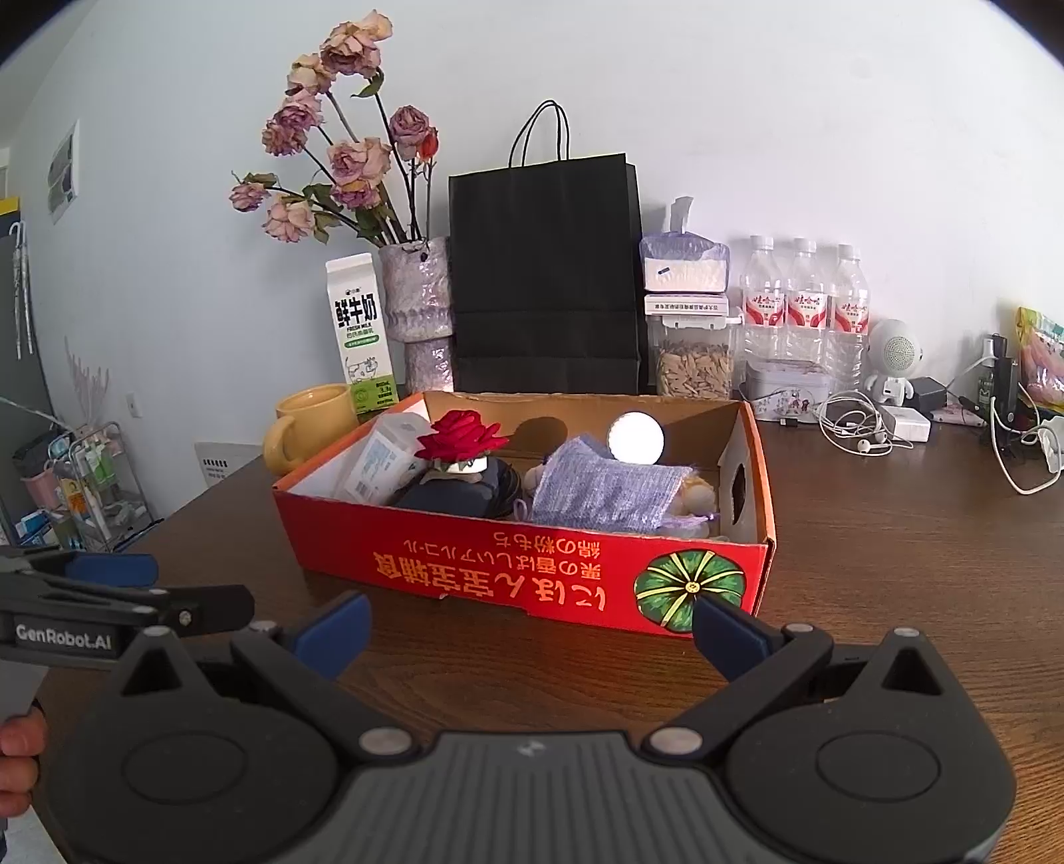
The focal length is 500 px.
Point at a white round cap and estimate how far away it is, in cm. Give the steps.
Position in the image: (633, 439)
Edge pixels: (607, 438), (663, 438)
Size in the image = 663 - 607 = 56 px
True size ≈ 4.0 cm
Distance = focal length × true size / size in the image = 500 × 4.0 / 56 = 35.7 cm
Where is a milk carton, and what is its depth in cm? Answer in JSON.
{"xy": [352, 280], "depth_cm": 62.5}
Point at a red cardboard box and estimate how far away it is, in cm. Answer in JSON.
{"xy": [582, 577], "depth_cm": 26.4}
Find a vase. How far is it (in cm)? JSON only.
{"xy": [415, 277], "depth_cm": 63.8}
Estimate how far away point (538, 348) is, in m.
0.64
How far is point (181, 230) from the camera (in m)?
0.88
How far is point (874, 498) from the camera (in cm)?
37.7
